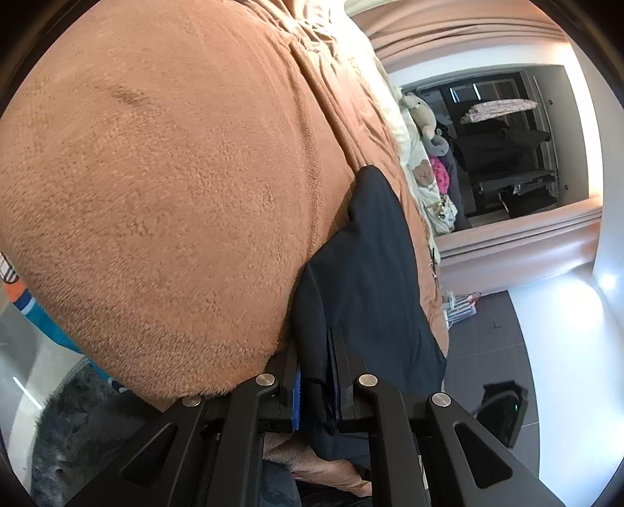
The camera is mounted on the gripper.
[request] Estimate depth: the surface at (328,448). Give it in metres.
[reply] 0.106 metres.
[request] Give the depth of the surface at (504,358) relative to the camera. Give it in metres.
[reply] I'd estimate 1.262 metres.
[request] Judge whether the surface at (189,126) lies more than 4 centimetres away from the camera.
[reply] yep
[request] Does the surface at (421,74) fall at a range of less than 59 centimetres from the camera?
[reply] nope
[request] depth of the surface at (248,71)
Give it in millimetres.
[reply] Roughly 138 millimetres.
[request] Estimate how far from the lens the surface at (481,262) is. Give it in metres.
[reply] Close to 1.499 metres.
